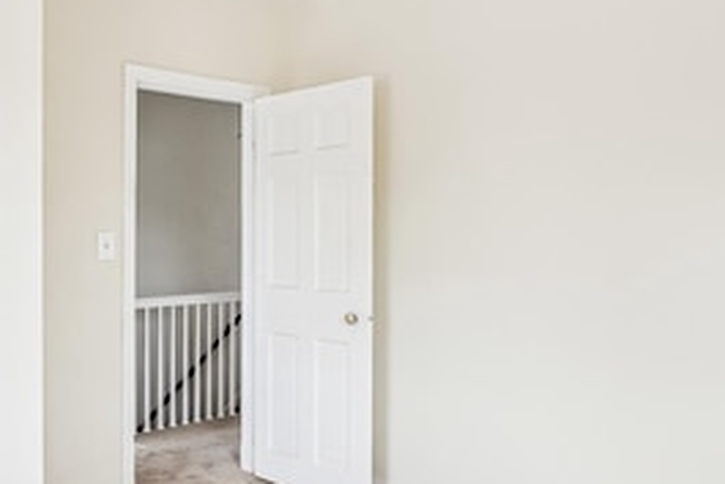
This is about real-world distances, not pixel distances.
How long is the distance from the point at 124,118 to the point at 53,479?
1698 millimetres

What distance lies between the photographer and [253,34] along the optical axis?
4.02 m

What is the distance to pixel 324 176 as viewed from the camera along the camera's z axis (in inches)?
146

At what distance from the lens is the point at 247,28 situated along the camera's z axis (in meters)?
3.99

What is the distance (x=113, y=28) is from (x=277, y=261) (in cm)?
139

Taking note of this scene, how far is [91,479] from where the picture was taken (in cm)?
327

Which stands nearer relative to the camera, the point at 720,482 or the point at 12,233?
the point at 12,233

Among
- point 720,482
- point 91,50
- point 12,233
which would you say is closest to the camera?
point 12,233

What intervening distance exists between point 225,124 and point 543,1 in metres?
3.84

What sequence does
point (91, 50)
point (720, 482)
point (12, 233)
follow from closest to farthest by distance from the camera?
point (12, 233) < point (720, 482) < point (91, 50)

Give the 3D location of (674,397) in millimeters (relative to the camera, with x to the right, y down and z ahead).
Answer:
(1073, 566, 2905)

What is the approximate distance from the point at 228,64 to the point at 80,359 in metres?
1.69

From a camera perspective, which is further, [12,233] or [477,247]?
[477,247]

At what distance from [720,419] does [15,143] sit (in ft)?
8.39

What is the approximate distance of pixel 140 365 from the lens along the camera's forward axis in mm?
4956

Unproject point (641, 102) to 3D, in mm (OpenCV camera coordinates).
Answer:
(973, -497, 3009)

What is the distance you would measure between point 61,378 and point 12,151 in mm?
1288

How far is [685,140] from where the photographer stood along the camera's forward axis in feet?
9.57

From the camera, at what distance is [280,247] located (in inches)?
153

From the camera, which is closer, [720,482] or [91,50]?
[720,482]

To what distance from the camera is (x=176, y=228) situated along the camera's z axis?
625 centimetres

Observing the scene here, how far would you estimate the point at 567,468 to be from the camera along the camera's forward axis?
123 inches

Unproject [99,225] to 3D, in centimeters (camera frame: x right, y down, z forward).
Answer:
(-124, -8, 337)
